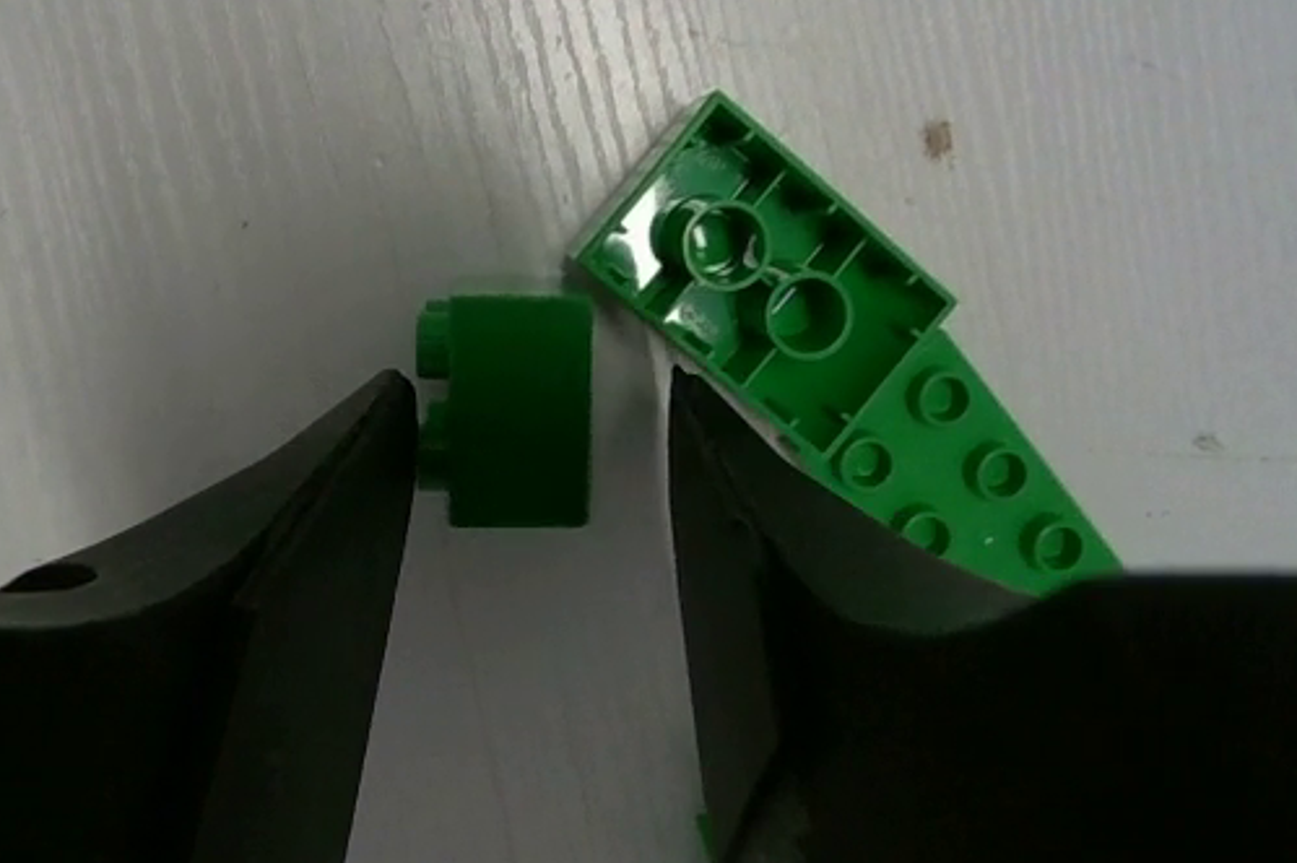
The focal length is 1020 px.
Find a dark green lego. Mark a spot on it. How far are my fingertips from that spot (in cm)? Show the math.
Where the fingertips would meet: at (539, 396), depth: about 14.9 cm
Dark green lego: at (510, 437), depth: about 13.7 cm
Ahead = object depth - fingertip depth = 13.7 - 14.9 = -1.2 cm
Right of the fingertips: about -0.3 cm
Down from the fingertips: about 0.4 cm
Straight-line distance = sqrt(ahead^2 + right^2 + down^2) = sqrt((-1.2)^2 + (-0.3)^2 + 0.4^2) = 1.3 cm
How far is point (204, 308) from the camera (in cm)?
16.2
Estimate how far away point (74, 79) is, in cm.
15.7
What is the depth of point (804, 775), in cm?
6.2
